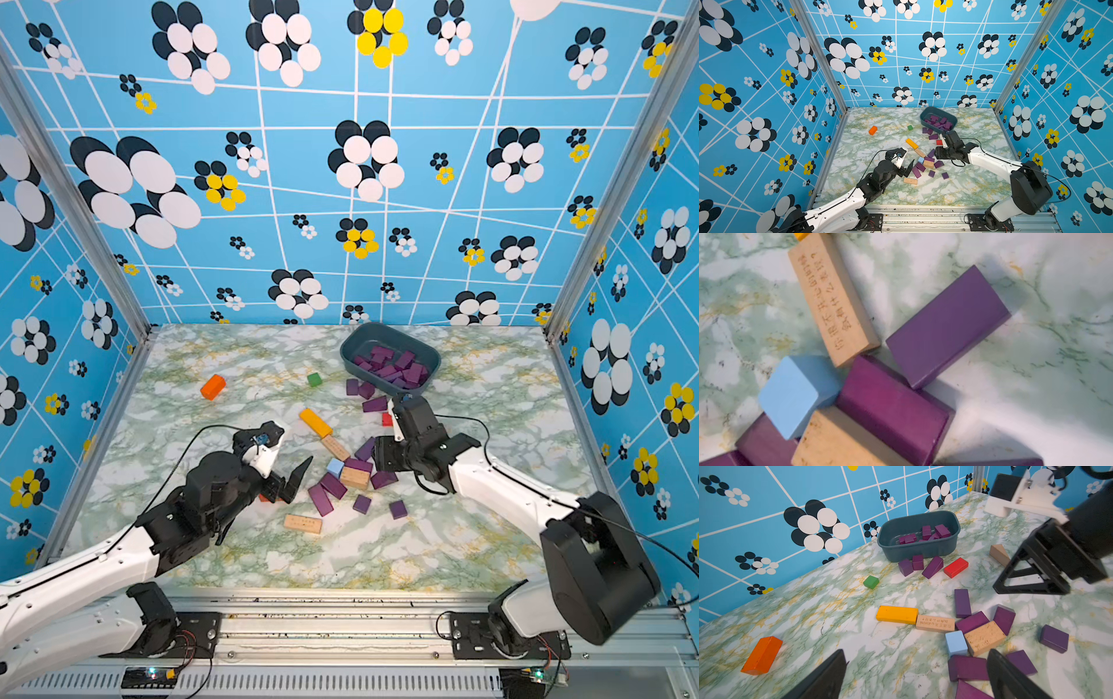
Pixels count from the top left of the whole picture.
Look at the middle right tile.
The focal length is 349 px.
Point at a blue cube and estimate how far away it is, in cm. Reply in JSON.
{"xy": [800, 394], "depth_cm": 17.7}
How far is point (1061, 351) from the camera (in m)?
0.17
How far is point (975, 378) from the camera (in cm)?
18.1
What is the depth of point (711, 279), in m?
0.25
